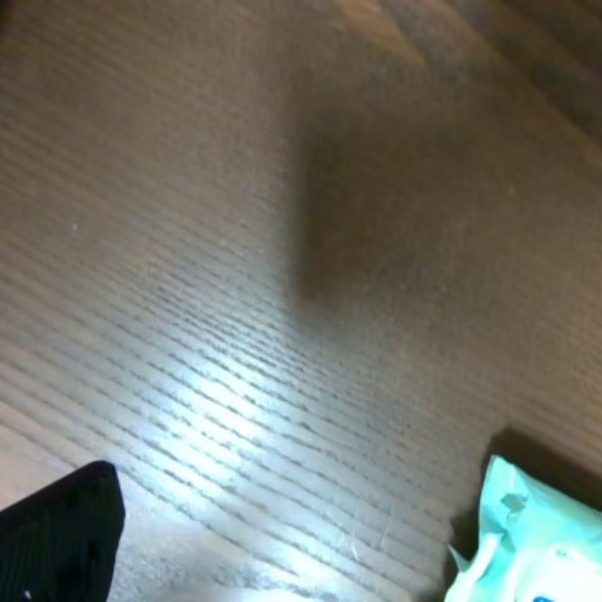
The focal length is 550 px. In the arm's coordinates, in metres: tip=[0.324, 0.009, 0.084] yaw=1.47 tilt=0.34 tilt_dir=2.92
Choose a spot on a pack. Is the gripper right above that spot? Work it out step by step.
Pack: pixel (544, 544)
Where the gripper would land: (349, 366)
Gap right in the picture ≈ 0.065 m
Gap up in the picture ≈ -0.057 m
Picture right, in the arm's axes = (cos(yaw), sin(yaw)) = (cos(1.47), sin(1.47)) = (0.101, 0.995)
Picture up, in the arm's axes = (-sin(yaw), cos(yaw)) = (-0.995, 0.101)
Move = gap right × picture right + gap up × picture up = 0.065 × (0.101, 0.995) + (-0.057) × (-0.995, 0.101) = (0.063, 0.059) m
New position = tip + move = (0.324, 0.009) + (0.063, 0.059) = (0.387, 0.068) m
Distance to move = √(0.063² + 0.059²) = 0.086 m
Lined up (within 0.02 m)? 0.086 ≥ 0.02, so no
